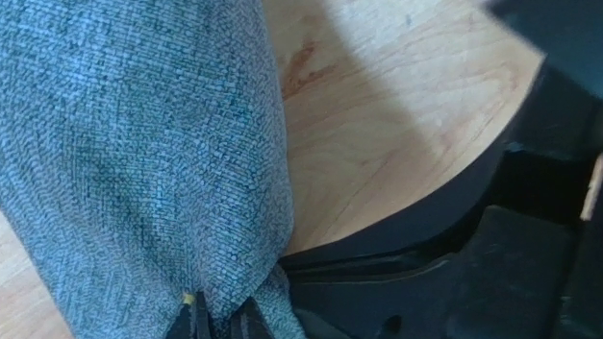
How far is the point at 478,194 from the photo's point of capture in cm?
12.6

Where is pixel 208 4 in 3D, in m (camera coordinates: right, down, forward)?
(-0.019, -0.032, 0.126)

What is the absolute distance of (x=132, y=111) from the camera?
0.407ft

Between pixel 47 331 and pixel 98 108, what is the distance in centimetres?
9.6

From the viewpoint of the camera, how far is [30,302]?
18.3 cm

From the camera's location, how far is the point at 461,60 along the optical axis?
20.5cm

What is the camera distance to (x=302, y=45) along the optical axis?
19.2 centimetres

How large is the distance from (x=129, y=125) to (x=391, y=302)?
0.07 meters

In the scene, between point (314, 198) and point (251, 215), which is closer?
point (251, 215)

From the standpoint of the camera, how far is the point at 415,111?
204 millimetres

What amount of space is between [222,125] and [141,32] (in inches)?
0.94

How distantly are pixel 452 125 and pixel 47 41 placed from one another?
13.1cm

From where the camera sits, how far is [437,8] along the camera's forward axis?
20.1cm

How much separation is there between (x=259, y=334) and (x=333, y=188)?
93 mm

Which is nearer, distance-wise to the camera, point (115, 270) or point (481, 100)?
point (115, 270)

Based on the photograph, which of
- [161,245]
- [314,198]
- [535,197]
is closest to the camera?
[535,197]

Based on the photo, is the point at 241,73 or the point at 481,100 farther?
the point at 481,100

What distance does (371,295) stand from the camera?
0.14 metres

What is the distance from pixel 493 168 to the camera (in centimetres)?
12.0

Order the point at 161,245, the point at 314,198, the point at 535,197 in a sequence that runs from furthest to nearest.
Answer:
the point at 314,198
the point at 161,245
the point at 535,197

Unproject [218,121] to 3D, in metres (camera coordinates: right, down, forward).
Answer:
(-0.017, -0.009, 0.126)

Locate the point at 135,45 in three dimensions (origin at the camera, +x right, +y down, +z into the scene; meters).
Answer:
(-0.033, -0.024, 0.121)

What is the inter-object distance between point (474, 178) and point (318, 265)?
0.173ft
